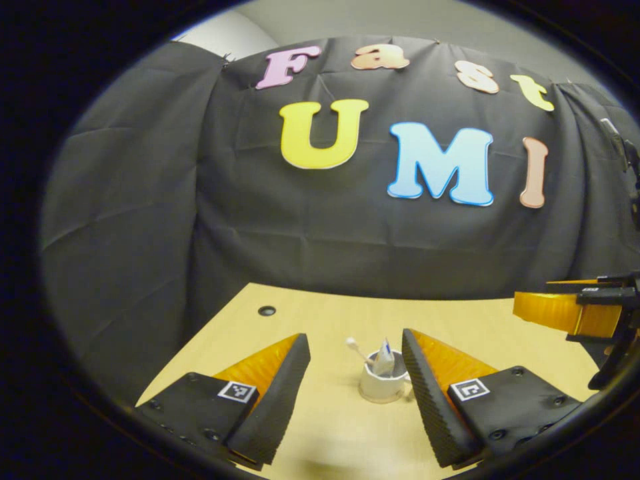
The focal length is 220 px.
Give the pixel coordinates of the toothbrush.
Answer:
(355, 347)

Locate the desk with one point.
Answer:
(330, 433)

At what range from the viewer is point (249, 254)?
0.717 metres

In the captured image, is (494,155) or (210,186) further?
(210,186)

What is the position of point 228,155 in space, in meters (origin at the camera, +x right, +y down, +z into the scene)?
(-0.334, -0.332, 0.651)

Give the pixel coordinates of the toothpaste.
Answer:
(384,363)

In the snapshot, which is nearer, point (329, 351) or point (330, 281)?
point (329, 351)

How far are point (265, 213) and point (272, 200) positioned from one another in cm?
5.2

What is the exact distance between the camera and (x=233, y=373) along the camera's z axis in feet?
0.272

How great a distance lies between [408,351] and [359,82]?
73.0 cm

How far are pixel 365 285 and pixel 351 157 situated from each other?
0.447 m

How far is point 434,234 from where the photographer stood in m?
0.579

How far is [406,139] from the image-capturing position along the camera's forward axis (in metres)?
0.507

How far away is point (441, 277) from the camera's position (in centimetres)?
60.0

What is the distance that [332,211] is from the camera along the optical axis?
62.4 centimetres

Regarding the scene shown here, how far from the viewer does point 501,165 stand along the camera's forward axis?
451 mm

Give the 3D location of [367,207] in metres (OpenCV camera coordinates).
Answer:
(0.134, -0.110, 0.603)

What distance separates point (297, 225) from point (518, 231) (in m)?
0.756

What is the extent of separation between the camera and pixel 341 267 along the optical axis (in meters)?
0.659
